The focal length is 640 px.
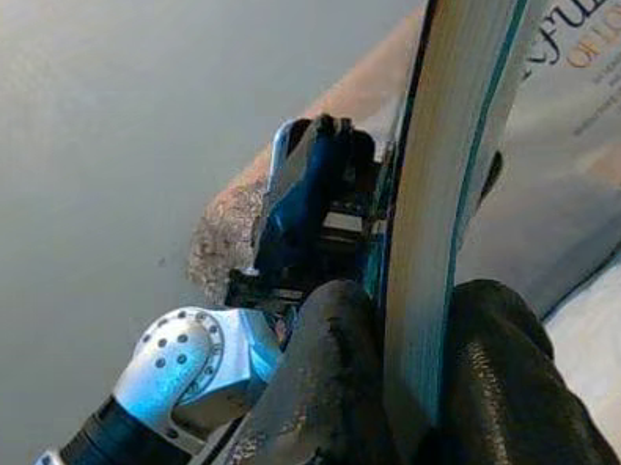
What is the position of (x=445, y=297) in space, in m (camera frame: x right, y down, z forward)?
(0.015, 0.007, 0.070)

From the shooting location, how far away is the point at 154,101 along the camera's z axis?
963 millimetres

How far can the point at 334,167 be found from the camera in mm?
208

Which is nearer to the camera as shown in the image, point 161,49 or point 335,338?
point 335,338

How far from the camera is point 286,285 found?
24.4 cm

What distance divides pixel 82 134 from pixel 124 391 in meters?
0.714

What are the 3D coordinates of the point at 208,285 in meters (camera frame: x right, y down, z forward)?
(-0.154, 0.081, 0.971)

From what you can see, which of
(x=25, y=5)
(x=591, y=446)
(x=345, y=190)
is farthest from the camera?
(x=25, y=5)

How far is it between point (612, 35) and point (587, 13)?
0.057m

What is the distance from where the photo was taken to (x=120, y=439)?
12.77 inches

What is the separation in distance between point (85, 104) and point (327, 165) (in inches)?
33.29

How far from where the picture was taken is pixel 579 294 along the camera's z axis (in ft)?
2.681

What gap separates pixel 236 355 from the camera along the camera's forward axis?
30.5 centimetres

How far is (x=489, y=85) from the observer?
64mm

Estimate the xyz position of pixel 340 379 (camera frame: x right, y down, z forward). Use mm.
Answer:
(3, 15, 65)

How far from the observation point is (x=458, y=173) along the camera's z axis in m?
0.066

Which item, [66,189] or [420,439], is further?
[66,189]

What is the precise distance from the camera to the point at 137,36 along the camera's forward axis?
955 mm

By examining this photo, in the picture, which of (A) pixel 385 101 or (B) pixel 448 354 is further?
(A) pixel 385 101

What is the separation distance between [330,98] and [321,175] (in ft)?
2.554

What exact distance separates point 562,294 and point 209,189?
0.530m

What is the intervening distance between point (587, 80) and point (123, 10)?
0.731 m

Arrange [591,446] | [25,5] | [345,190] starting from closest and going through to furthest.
[591,446] → [345,190] → [25,5]
